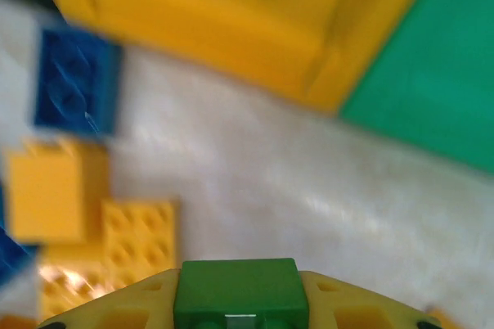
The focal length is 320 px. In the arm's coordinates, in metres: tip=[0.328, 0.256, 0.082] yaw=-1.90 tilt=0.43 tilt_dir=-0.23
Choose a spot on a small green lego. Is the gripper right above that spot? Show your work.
Small green lego: at (240, 299)
Where the gripper would land: (234, 288)
Gap right in the picture ≈ 0.002 m
Gap up in the picture ≈ 0.005 m (measured parallel to the ground, though from here the point appears below the landing spot)
Picture right, in the arm's axes = (cos(yaw), sin(yaw)) = (cos(-1.90), sin(-1.90)) = (-0.323, -0.946)
Picture up, in the arm's axes = (-sin(yaw), cos(yaw)) = (0.946, -0.323)
Move = gap right · picture right + gap up · picture up = 0.002 · (-0.323, -0.946) + 0.005 · (0.946, -0.323) = (0.004, -0.004) m
New position = tip + move = (0.328, 0.256) + (0.004, -0.004) = (0.332, 0.252) m
Distance to move = √(0.004² + (-0.004)²) = 0.006 m
Lined up (within 0.02 m)? 0.006 < 0.02, so yes
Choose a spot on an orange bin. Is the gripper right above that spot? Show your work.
Orange bin: at (216, 24)
Where the gripper would land: (234, 288)
Gap right in the picture ≈ -0.008 m
Gap up in the picture ≈ 0.088 m
Picture right, in the arm's axes = (cos(yaw), sin(yaw)) = (cos(-1.90), sin(-1.90)) = (-0.323, -0.946)
Picture up, in the arm's axes = (-sin(yaw), cos(yaw)) = (0.946, -0.323)
Move = gap right · picture right + gap up · picture up = -0.008 · (-0.323, -0.946) + 0.088 · (0.946, -0.323) = (0.086, -0.021) m
New position = tip + move = (0.328, 0.256) + (0.086, -0.021) = (0.414, 0.235) m
Distance to move = √(0.086² + (-0.021)²) = 0.089 m
Lined up (within 0.02 m)? 0.089 ≥ 0.02, so no
